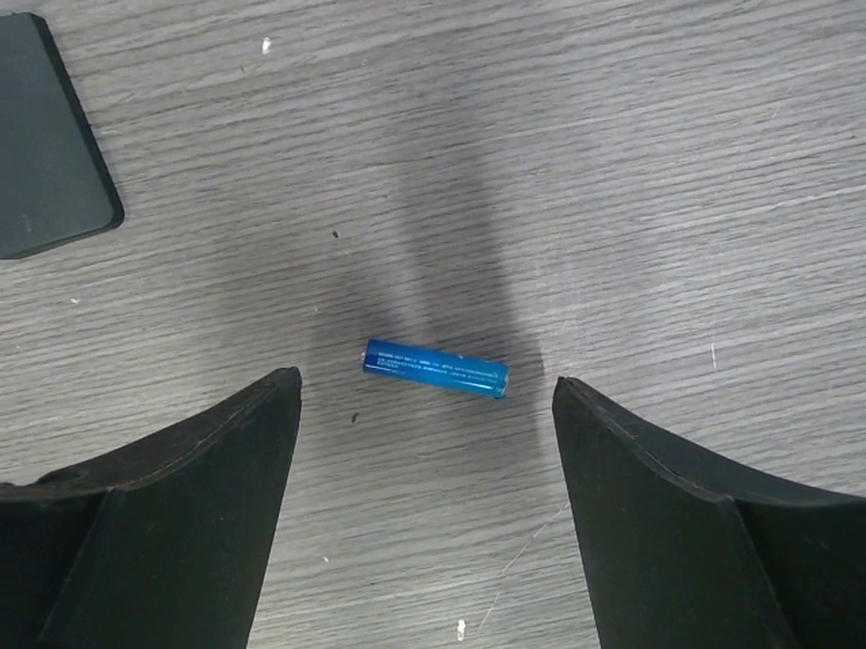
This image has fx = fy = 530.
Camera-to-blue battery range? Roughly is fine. 152mm.
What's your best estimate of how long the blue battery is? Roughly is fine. 43mm.
